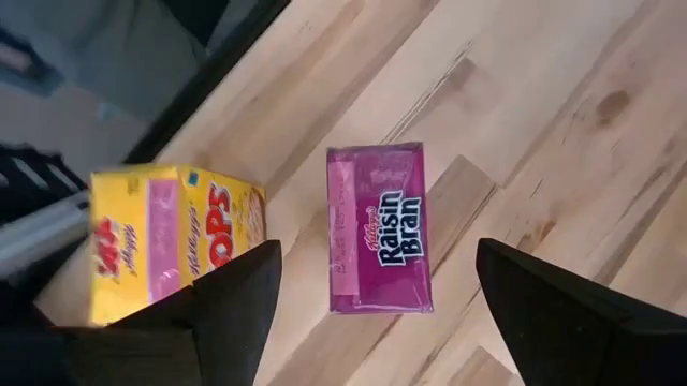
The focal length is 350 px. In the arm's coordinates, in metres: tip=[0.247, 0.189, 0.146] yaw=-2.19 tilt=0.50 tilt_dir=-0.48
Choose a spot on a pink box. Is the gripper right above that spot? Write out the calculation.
Pink box: pixel (378, 227)
Going straight down, the gripper lands at: (383, 250)
Error right in the image ≈ -0.003 m
Error up in the image ≈ 0.009 m
Image right, in the arm's axes = (cos(yaw), sin(yaw)) = (cos(-2.19), sin(-2.19)) = (-0.580, -0.814)
Image up, in the arm's axes = (-sin(yaw), cos(yaw)) = (0.814, -0.580)
Move = error right * image right + error up * image up = -0.003 * (-0.580, -0.814) + 0.009 * (0.814, -0.580) = (0.009, -0.003) m
New position = tip + move = (0.247, 0.189) + (0.009, -0.003) = (0.256, 0.186) m
Length of the move = sqrt(0.009^2 + (-0.003)^2) = 0.009 m
Lined up (within 0.02 m)? 0.009 < 0.02, so yes
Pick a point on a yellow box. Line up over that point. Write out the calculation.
Yellow box: pixel (177, 241)
Going straight down, the gripper lands at: (383, 250)
Error right in the image ≈ -0.091 m
Error up in the image ≈ 0.003 m
Image right, in the arm's axes = (cos(yaw), sin(yaw)) = (cos(-2.19), sin(-2.19)) = (-0.580, -0.814)
Image up, in the arm's axes = (-sin(yaw), cos(yaw)) = (0.814, -0.580)
Move = error right * image right + error up * image up = -0.091 * (-0.580, -0.814) + 0.003 * (0.814, -0.580) = (0.055, 0.072) m
New position = tip + move = (0.247, 0.189) + (0.055, 0.072) = (0.302, 0.261) m
Length of the move = sqrt(0.055^2 + 0.072^2) = 0.091 m
Lined up already (within 0.02 m)? 0.091 >= 0.02, so no
